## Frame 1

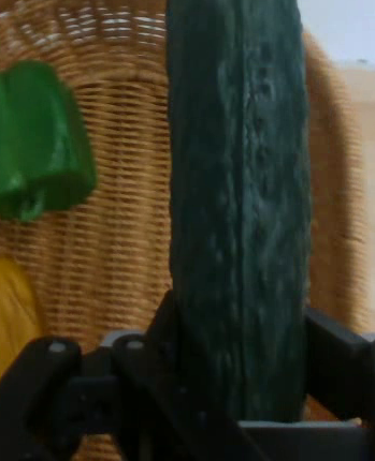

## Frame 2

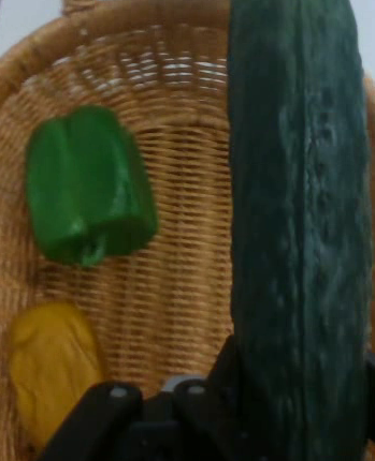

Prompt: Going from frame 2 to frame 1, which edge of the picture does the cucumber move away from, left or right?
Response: Right

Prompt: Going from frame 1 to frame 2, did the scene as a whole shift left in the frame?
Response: No

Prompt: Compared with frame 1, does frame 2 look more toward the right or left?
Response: Left

